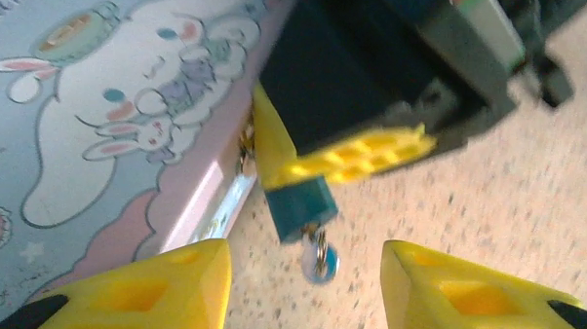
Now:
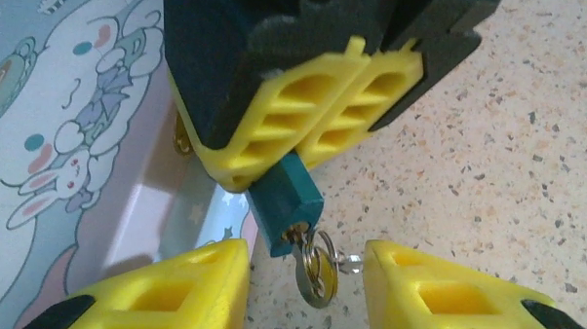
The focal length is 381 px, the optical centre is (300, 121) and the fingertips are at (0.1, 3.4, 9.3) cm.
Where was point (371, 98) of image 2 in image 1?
[391, 157]
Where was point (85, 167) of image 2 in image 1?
[167, 132]
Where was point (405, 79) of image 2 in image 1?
[417, 151]
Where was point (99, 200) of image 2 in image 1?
[182, 160]
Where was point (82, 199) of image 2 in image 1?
[164, 155]
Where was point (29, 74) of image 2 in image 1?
[109, 35]
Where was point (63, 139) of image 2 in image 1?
[145, 103]
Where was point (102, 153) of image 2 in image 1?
[185, 126]
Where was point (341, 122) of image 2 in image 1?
[366, 165]
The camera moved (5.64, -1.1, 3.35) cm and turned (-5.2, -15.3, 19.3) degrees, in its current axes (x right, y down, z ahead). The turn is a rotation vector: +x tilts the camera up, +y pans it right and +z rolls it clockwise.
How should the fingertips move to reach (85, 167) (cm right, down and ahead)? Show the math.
In image 1: (167, 132)
Lens distortion: small
With the camera's turn undone = (167, 132) rotated by (5.2, 15.3, -19.3) degrees = (277, 123)
Shift in x = 277 - 85 = 192 px
Pixels from centre = 277 - 300 = -23 px
Depth = (focal length × move right - pixels from centre × move ahead) / shift = (381 × 5.64 - (-23) × 3.35) / 192 = (2148.84 - (-77.05)) / 192 = 2225.89 / 192 = 11.6 cm
Right of the camera = (x - centre x) × depth / focal length = (85 - 300) × 11.6 / 381 = -6.5 cm
Down from the camera = (y - centre y) × depth / focal length = (167 - 121) × 11.6 / 381 = 1.4 cm
Offset = (right, down, depth) - fingertips = (-6.5, 1.4, 11.6) - (0.1, 3.4, 9.3) = (-6.6, -2.0, 2.3) cm
Between the fingers? no
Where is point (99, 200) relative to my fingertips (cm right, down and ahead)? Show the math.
In image 1: (182, 160)
Lens distortion: small
With the camera's turn undone = (182, 160) rotated by (5.2, 15.3, -19.3) degrees = (299, 143)
Shift in x = 299 - 99 = 200 px
Pixels from centre = 299 - 300 = -1 px
Depth = (focal length × move right - pixels from centre × move ahead) / shift = (381 × 5.64 - (-1) × 3.35) / 200 = (2148.84 - (-3.35)) / 200 = 2152.19 / 200 = 10.8 cm
Right of the camera = (x - centre x) × depth / focal length = (99 - 300) × 10.8 / 381 = -5.7 cm
Down from the camera = (y - centre y) × depth / focal length = (200 - 121) × 10.8 / 381 = 2.2 cm
Offset = (right, down, depth) - fingertips = (-5.7, 2.2, 10.8) - (0.1, 3.4, 9.3) = (-5.8, -1.2, 1.5) cm
Between the fingers? no
